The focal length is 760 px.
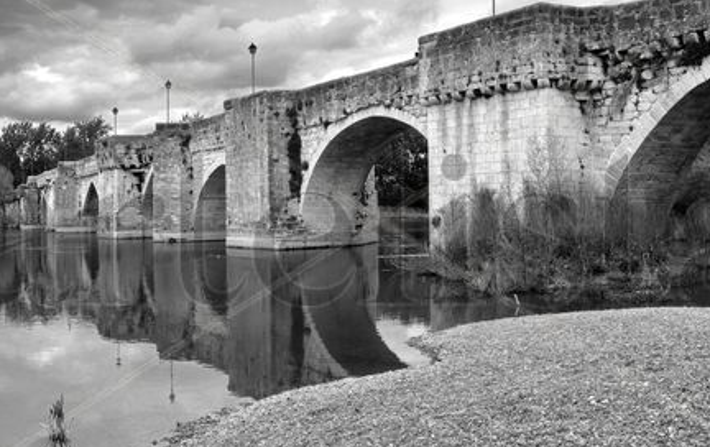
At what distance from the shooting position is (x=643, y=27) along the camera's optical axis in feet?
45.4

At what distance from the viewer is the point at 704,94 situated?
13284 millimetres

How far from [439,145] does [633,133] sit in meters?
4.71

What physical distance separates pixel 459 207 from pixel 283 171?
10.8 meters

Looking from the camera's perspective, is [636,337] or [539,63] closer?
[636,337]

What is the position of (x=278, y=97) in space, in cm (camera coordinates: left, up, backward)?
(262, 432, -2601)

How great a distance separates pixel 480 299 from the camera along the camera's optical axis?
12.9 metres

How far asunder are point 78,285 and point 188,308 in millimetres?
5965

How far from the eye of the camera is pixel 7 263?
25.5 meters

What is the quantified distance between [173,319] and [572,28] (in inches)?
367

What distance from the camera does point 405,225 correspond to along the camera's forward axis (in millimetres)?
42534

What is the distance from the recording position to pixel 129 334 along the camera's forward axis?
11.3m

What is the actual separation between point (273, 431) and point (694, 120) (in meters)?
11.6

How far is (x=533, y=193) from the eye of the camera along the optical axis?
14044mm

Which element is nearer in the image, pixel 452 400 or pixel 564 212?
pixel 452 400

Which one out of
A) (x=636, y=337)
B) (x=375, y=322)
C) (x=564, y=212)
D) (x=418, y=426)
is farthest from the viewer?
(x=564, y=212)

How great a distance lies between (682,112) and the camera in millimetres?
13751

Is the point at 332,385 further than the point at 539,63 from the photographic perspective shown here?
No

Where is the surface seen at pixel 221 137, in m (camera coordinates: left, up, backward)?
(5.60, 3.61, -31.80)

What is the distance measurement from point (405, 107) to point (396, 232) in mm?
19160

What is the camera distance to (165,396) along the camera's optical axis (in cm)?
743

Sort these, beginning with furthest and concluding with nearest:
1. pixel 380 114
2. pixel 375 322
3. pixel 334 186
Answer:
pixel 334 186, pixel 380 114, pixel 375 322

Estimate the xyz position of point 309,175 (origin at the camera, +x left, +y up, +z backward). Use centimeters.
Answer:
(151, 163, -2540)
